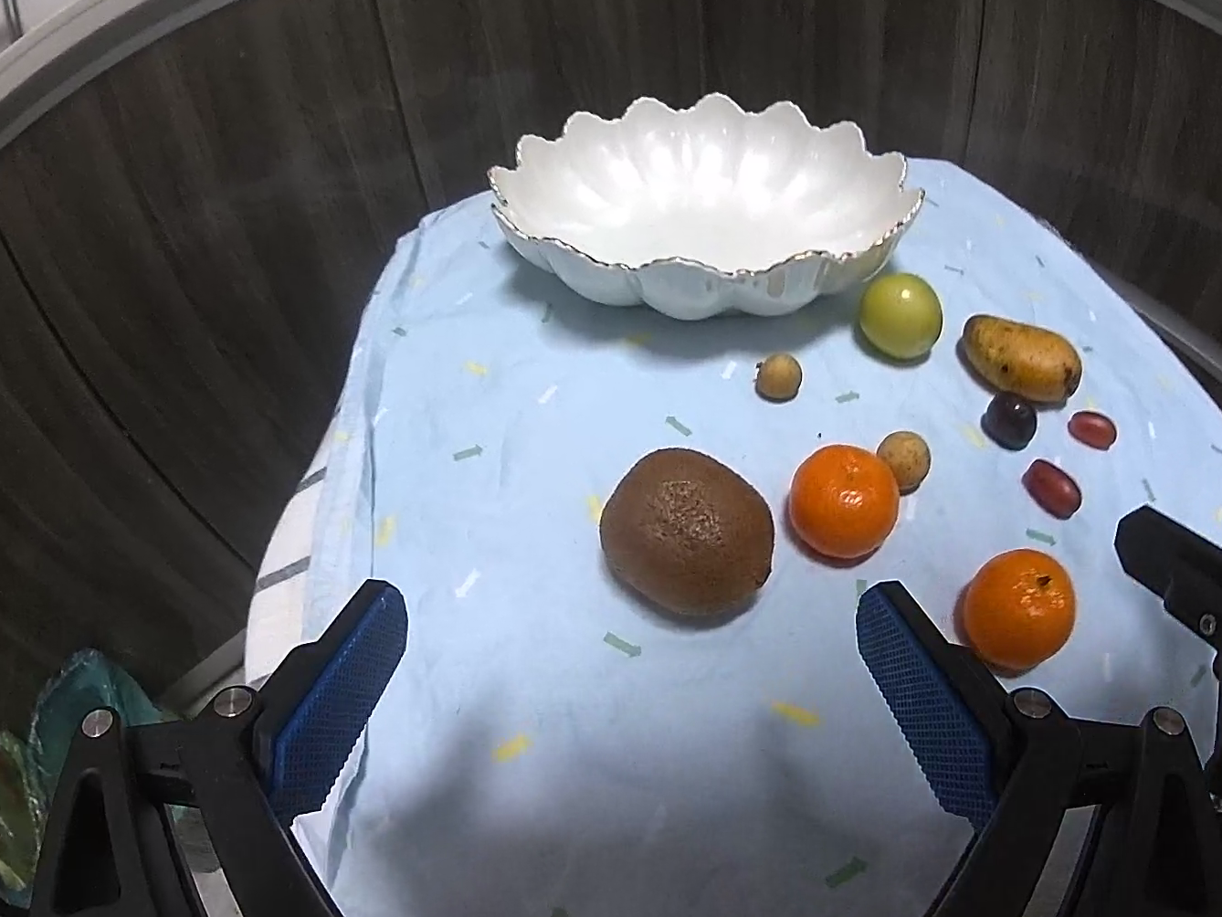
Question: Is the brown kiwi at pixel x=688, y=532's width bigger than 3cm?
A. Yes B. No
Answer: A

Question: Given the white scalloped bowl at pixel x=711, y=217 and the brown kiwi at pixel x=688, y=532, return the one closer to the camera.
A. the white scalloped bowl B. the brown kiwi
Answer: B

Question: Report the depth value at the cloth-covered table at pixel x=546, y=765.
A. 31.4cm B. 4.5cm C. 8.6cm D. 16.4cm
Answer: D

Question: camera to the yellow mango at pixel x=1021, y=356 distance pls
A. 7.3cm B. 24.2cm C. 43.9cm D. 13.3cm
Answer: B

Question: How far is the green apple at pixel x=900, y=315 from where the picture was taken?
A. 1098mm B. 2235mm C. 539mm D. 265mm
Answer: D

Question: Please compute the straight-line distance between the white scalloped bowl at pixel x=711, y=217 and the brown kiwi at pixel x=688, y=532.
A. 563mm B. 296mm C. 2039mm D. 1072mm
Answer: B

